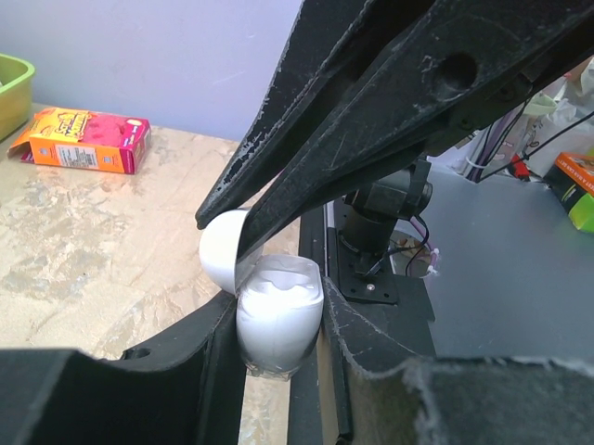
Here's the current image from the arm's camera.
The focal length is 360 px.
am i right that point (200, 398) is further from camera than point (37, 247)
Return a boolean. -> False
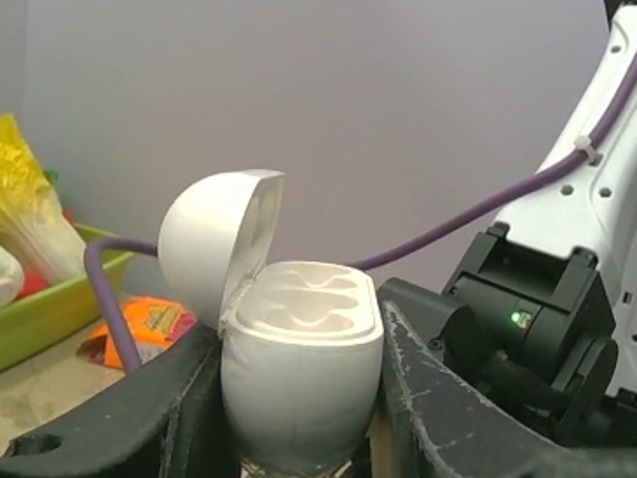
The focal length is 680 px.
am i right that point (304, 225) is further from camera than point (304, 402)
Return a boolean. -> True
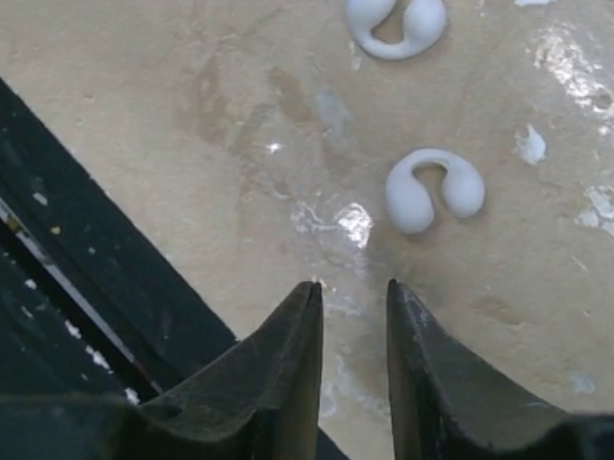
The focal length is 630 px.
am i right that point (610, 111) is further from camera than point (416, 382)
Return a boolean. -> True
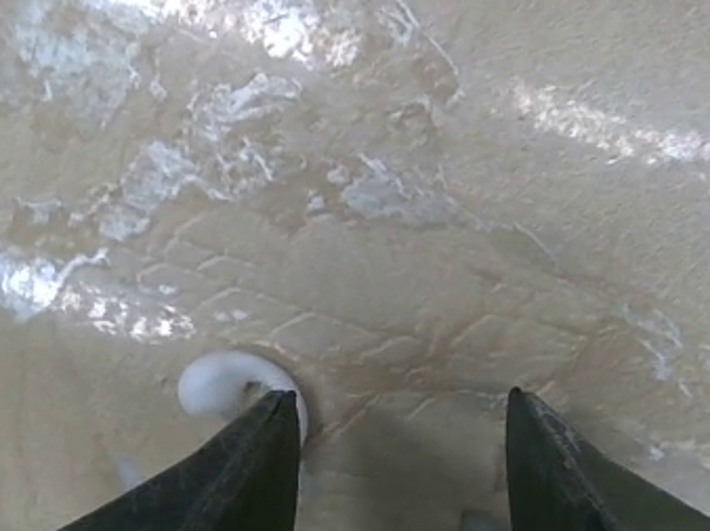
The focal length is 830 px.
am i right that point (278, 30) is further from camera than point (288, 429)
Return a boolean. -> True
